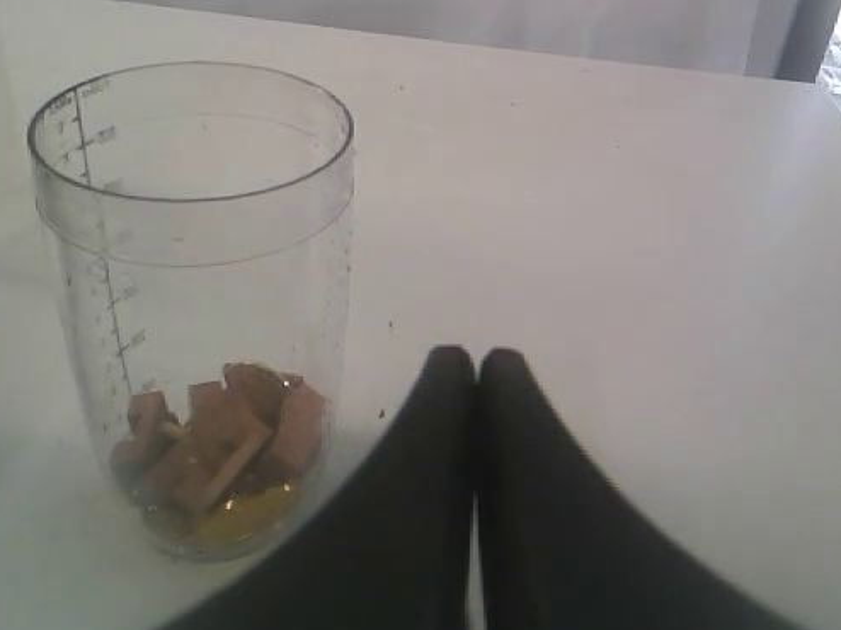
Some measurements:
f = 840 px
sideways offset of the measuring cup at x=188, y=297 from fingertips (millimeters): left: 69
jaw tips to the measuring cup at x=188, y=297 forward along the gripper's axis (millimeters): 86
